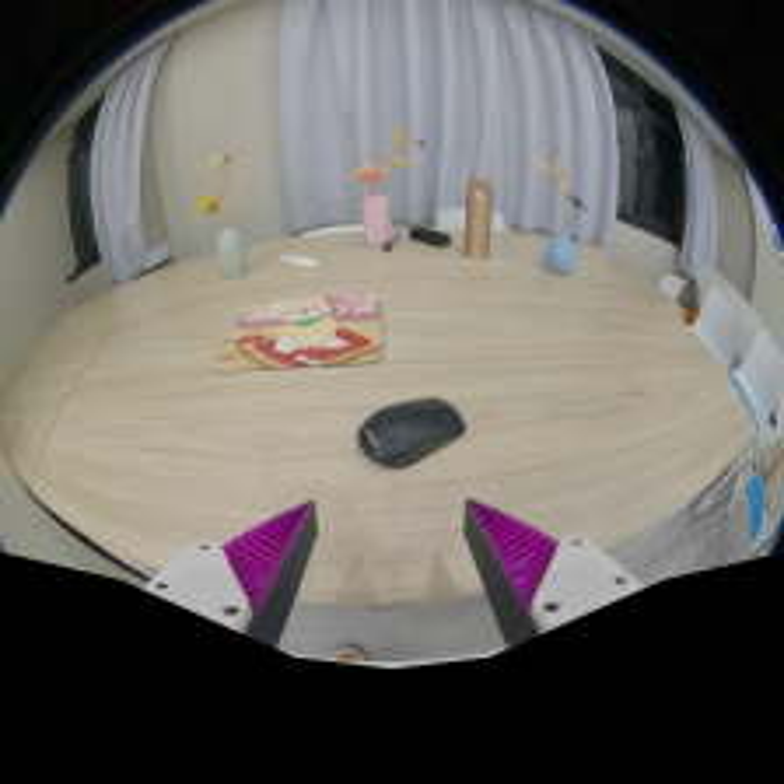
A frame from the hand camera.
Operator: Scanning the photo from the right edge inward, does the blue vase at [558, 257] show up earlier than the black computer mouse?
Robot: yes
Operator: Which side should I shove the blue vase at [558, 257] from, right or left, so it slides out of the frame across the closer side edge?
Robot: left
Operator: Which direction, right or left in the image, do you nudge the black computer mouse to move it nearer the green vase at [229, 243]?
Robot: left
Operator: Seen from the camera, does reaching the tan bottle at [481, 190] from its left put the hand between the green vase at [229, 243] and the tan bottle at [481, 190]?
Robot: yes
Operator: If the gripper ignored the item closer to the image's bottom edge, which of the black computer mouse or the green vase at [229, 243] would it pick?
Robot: the green vase
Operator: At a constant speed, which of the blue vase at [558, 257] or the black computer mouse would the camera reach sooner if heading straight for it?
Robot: the black computer mouse
